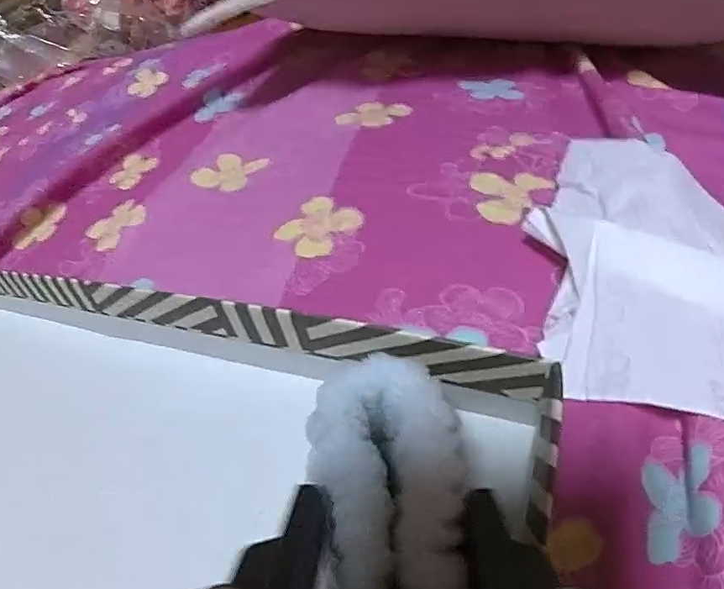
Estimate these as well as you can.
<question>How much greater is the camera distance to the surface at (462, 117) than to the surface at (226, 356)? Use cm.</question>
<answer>roughly 10.4 cm</answer>
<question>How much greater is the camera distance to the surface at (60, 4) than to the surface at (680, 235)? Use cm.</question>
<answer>roughly 46.9 cm</answer>
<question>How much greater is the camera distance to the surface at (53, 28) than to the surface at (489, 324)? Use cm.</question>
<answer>roughly 43.0 cm</answer>
